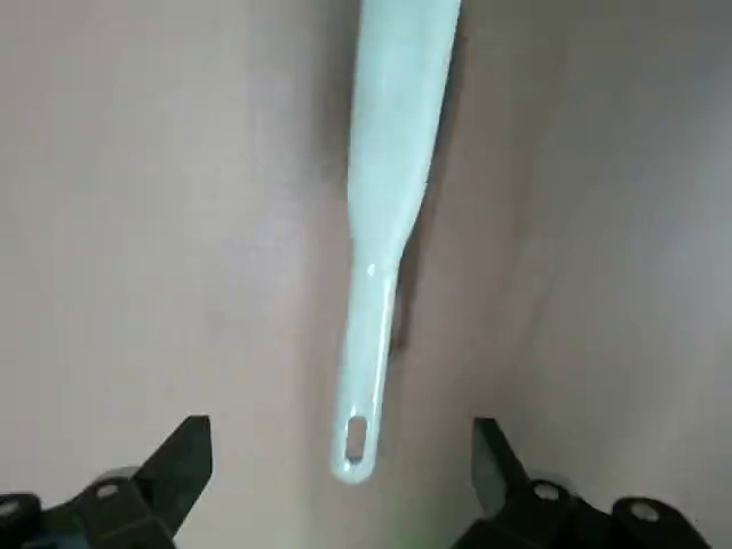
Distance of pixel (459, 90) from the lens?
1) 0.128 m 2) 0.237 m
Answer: 2
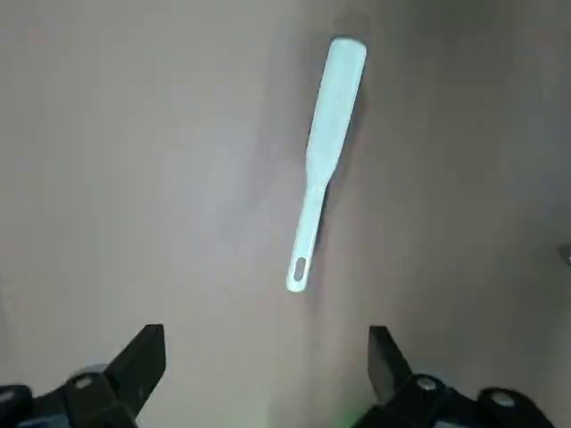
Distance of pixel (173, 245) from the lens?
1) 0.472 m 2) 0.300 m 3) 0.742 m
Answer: 1
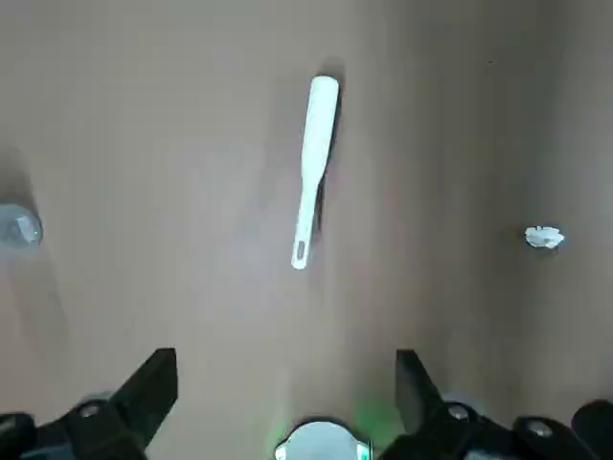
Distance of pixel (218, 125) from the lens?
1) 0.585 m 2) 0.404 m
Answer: 1
